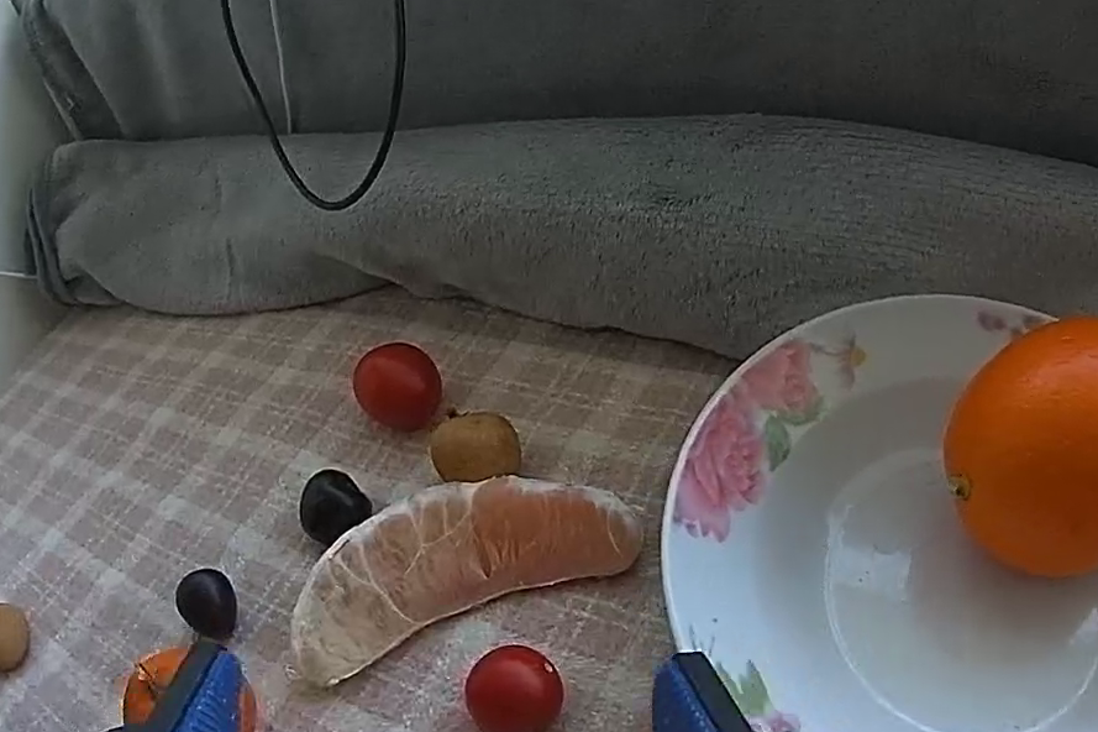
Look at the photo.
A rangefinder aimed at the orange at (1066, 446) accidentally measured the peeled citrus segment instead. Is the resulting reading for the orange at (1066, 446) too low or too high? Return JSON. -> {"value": "too high"}
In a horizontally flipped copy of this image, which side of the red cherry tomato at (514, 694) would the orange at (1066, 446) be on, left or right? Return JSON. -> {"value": "left"}
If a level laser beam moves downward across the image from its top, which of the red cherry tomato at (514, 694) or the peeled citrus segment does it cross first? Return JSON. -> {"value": "the peeled citrus segment"}
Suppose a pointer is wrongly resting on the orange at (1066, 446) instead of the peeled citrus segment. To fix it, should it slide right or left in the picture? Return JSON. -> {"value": "left"}
